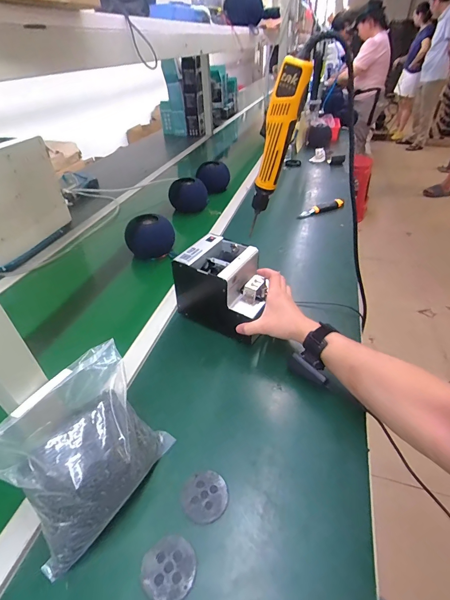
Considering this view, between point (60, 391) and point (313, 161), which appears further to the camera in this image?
point (313, 161)

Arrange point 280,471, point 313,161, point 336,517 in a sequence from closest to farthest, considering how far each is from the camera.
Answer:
point 336,517
point 280,471
point 313,161

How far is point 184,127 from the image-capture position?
1.89 metres

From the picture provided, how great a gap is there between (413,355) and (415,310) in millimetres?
334

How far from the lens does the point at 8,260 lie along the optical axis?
83.0 cm

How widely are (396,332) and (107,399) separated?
58.11 inches

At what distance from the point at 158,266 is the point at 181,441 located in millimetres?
521

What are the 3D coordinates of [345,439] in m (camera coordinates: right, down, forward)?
(0.178, 0.207, 0.463)

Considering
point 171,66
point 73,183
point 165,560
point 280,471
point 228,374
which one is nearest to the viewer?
point 165,560

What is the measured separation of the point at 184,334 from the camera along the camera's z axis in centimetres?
62.0

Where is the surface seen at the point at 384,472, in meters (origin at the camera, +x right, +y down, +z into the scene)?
(0.472, 0.509, 0.924)

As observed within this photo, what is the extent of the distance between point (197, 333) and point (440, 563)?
0.93 metres

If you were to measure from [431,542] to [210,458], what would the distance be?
82.9 centimetres

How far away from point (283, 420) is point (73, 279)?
2.925 ft

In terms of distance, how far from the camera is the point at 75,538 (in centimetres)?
35.0

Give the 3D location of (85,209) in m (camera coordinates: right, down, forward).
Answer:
(-0.516, -0.334, 1.156)

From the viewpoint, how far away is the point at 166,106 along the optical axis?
6.255ft

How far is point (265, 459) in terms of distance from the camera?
450 mm

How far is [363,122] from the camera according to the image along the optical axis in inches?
93.94

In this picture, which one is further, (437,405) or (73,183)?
(73,183)

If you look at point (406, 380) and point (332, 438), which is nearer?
point (406, 380)

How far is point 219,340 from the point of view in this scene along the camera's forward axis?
61.6 cm

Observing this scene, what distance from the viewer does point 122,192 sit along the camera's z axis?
124.3cm
